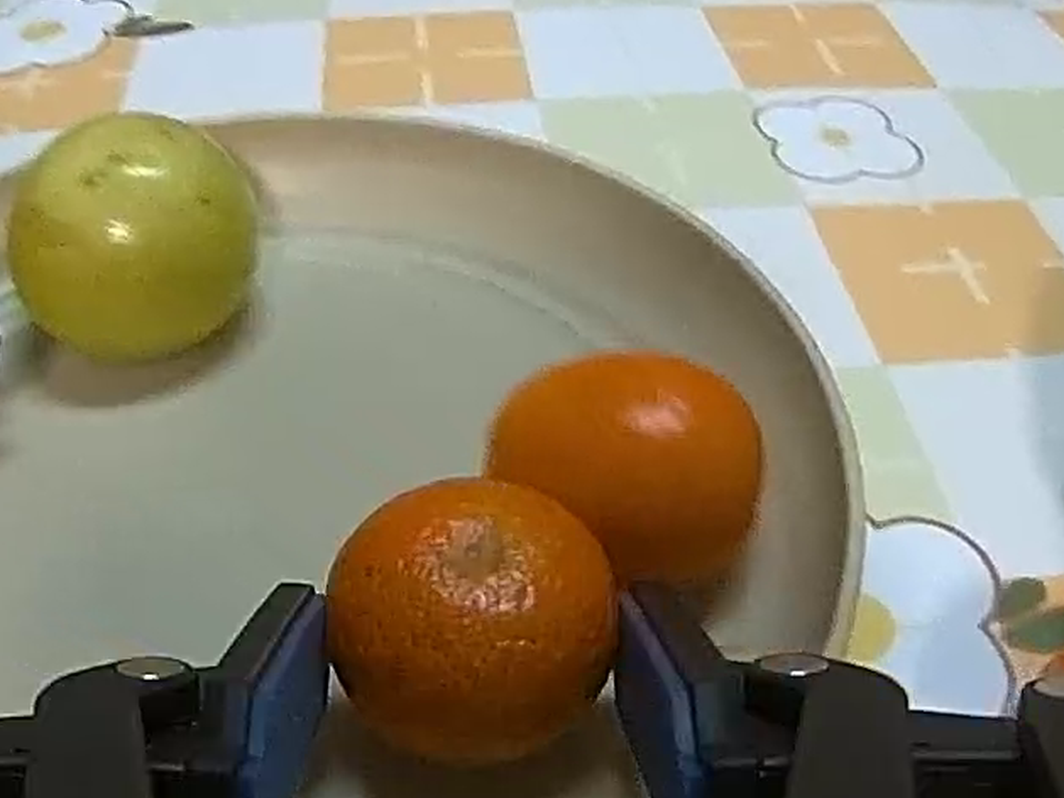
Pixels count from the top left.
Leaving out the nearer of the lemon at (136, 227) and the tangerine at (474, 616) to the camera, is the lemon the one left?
yes
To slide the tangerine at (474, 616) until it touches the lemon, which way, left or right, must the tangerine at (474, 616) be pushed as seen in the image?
left
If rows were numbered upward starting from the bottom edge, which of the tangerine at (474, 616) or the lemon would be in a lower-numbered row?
the tangerine
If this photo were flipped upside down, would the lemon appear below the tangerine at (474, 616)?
yes
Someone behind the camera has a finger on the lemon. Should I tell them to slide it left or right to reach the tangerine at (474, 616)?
right
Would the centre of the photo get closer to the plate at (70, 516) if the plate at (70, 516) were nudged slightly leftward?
no
